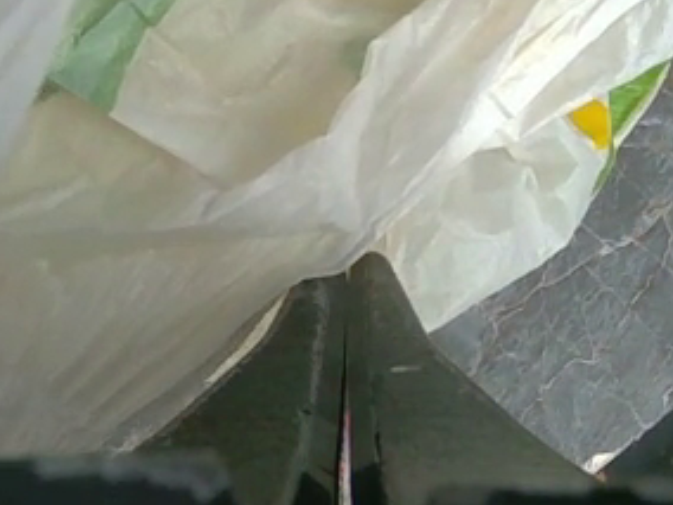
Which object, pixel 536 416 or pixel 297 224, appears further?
pixel 536 416

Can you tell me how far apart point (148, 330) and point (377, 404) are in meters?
0.08

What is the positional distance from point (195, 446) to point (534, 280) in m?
0.15

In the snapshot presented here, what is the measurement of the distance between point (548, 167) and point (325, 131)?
45 mm

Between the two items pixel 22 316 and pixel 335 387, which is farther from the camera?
pixel 22 316

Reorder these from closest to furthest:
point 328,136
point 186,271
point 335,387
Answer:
point 335,387 → point 328,136 → point 186,271

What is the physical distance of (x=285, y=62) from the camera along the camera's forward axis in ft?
0.50

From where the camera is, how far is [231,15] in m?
0.15

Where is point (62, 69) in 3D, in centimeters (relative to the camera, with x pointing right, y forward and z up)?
(-4.4, 16.3, 2.9)

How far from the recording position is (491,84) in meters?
0.14

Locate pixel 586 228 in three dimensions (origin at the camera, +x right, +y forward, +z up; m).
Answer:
(0.055, 0.226, 0.005)

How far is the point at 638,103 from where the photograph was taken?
0.620ft

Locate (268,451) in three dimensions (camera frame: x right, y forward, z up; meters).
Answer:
(-0.005, 0.083, -0.016)

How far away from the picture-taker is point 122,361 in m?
0.17

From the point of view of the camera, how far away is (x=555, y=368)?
225mm

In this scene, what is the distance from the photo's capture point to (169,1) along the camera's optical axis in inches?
6.20

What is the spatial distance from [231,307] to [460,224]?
4.0 centimetres

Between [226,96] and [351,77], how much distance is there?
0.067ft

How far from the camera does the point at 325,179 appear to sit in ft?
0.47

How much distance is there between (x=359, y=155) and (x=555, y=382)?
10.3 cm

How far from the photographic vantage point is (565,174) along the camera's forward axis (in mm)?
177

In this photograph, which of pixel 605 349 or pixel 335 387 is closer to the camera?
pixel 335 387

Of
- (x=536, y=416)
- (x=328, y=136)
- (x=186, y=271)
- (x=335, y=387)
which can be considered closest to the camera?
(x=335, y=387)
